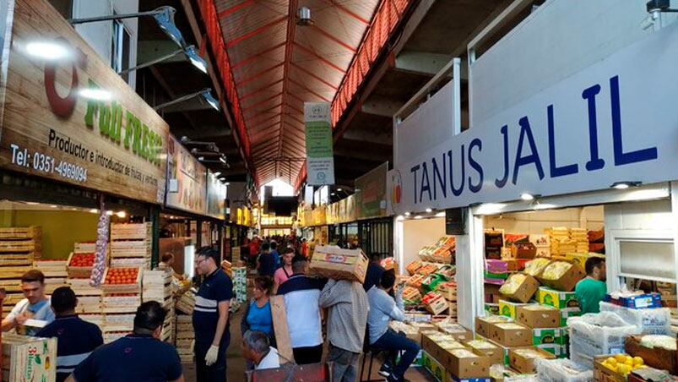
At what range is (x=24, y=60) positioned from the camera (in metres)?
3.41

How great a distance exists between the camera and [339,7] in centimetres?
1297

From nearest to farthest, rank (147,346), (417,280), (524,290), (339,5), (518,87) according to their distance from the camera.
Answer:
(147,346) < (518,87) < (524,290) < (417,280) < (339,5)

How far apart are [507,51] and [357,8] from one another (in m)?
7.69

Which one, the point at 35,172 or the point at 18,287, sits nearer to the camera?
the point at 35,172

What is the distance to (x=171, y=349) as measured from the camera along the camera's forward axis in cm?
324

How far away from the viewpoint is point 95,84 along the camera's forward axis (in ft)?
15.7

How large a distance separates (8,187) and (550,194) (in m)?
4.68

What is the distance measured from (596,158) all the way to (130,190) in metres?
5.15

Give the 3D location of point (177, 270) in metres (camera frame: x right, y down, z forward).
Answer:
(-3.85, 1.91, 11.50)

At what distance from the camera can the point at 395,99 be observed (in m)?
14.5

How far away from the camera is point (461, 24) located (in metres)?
9.25

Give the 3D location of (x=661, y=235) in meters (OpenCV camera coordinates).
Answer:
(2.95, 0.40, 4.40)

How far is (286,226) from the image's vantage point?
2539 inches

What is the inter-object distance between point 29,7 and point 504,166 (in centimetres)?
487

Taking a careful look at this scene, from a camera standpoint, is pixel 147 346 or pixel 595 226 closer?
pixel 147 346

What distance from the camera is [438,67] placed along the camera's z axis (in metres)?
11.1

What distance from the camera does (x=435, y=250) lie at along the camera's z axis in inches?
421

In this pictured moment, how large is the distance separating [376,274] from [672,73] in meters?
4.44

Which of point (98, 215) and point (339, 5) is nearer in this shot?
point (98, 215)

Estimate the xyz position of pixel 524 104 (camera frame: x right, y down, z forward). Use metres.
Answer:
(2.01, -0.94, 5.22)

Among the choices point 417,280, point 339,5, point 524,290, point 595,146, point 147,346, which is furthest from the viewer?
point 339,5

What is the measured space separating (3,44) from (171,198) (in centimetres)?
554
